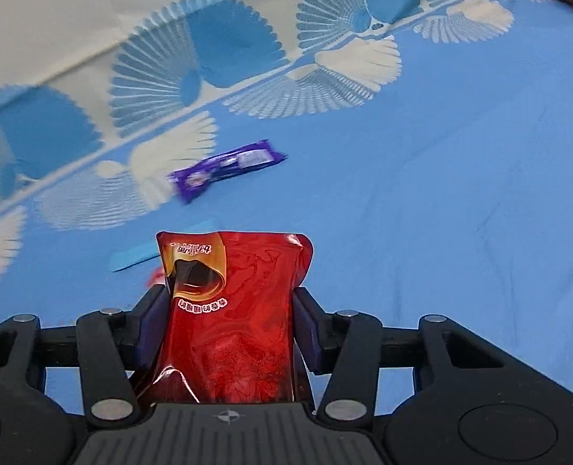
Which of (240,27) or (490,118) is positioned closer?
(490,118)

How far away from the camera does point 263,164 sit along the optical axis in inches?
16.28

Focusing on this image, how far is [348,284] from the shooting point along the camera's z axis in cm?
29.9

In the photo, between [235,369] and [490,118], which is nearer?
[235,369]

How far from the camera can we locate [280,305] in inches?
5.33

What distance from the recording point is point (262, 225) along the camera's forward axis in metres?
0.361

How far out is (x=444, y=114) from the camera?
1.322ft

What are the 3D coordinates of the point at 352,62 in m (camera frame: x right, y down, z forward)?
(0.098, -0.233, 0.511)

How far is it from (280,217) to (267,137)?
0.129 m

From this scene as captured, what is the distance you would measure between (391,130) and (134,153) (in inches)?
12.84

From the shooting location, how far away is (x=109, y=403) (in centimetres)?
5.7

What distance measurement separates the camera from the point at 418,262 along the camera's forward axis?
0.296 meters

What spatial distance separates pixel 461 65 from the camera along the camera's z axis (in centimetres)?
46.1

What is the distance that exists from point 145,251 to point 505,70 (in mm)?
492

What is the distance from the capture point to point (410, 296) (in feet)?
0.912

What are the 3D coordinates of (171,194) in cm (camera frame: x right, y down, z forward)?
(-12.6, -4.2, 42.1)

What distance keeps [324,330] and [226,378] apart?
3.6 centimetres

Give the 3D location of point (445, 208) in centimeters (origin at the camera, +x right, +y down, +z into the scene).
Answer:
(13.7, -1.8, 32.2)

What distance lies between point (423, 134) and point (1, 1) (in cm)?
54.7

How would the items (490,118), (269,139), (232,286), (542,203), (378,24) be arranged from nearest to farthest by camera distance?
(232,286)
(542,203)
(490,118)
(269,139)
(378,24)

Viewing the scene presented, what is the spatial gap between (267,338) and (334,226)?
0.223 m

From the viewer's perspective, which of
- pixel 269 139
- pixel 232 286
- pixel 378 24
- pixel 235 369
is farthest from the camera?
pixel 378 24

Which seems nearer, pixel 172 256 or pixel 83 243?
pixel 172 256
